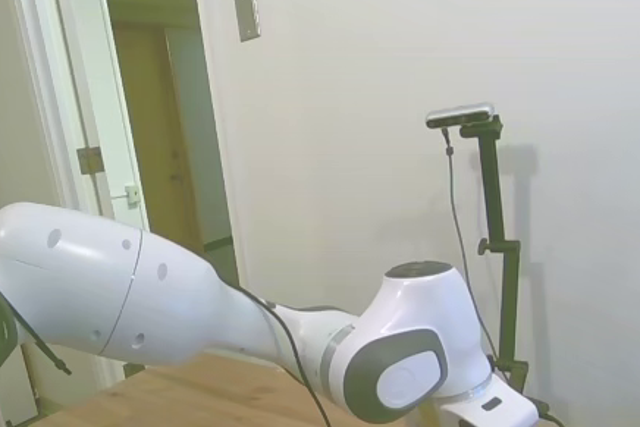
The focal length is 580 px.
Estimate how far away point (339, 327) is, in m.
0.58
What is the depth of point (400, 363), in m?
0.53
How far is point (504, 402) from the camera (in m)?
0.57
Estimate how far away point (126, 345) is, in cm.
43.7
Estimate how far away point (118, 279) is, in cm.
42.4
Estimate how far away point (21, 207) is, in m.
0.42
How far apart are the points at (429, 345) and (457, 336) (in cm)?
4.5
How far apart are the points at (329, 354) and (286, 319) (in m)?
0.08
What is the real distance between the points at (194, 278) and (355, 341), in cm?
17.5
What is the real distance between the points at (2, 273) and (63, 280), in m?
0.04
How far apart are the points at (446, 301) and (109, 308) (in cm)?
31.5
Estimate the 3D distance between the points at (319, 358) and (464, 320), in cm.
14.6
